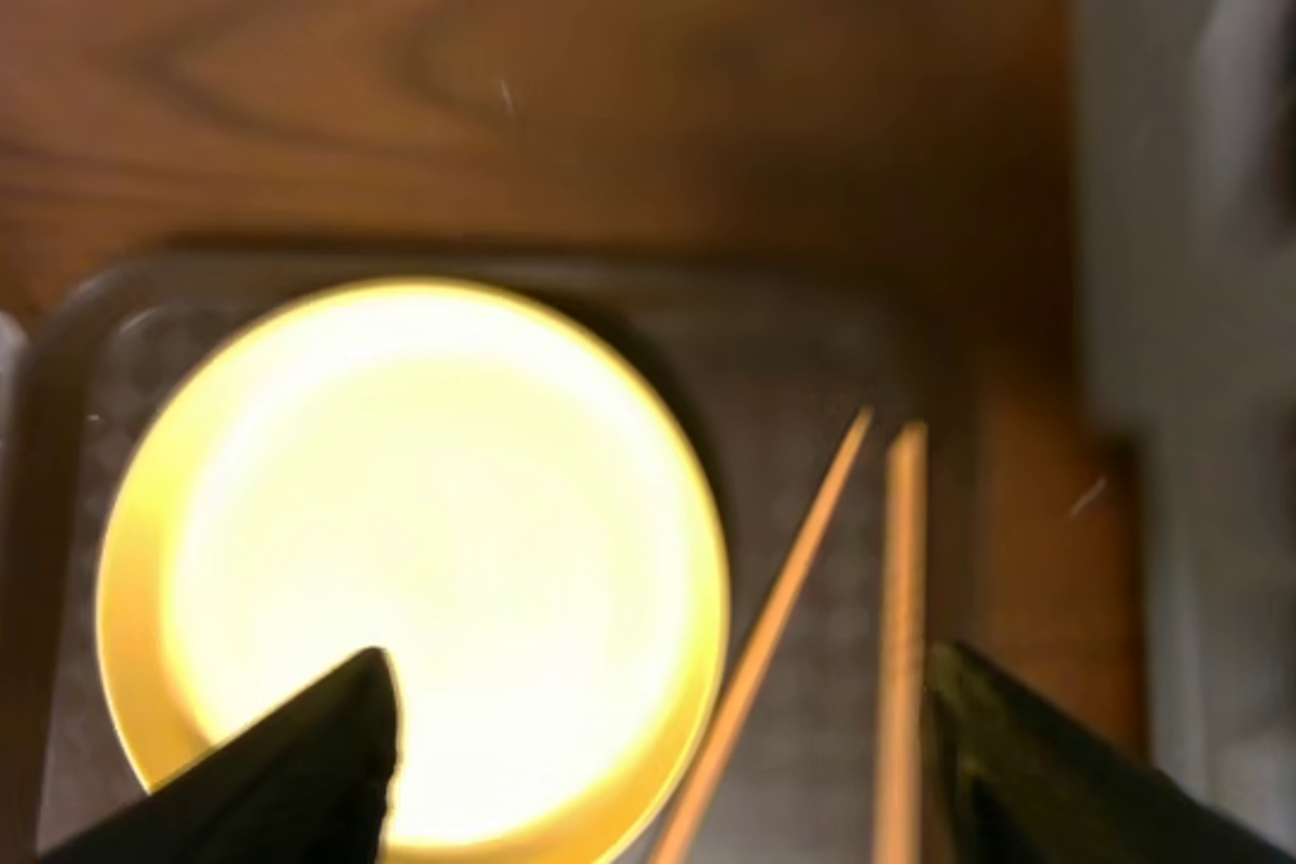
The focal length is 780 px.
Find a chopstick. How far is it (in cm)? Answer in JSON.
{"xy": [733, 706], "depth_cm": 23.8}
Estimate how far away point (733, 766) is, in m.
0.237
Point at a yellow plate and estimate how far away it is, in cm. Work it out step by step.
Position in the image: (418, 490)
Edge pixels: (125, 478), (722, 661)
Size in pixels = √((722 − 125)² + (661 − 478)²) = 624 px
True size ≈ 18.5 cm
Distance = focal length × true size ÷ size in pixels = 780 × 18.5 ÷ 624 = 23.1 cm
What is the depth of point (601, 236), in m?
0.254
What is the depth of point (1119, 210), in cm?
23.2
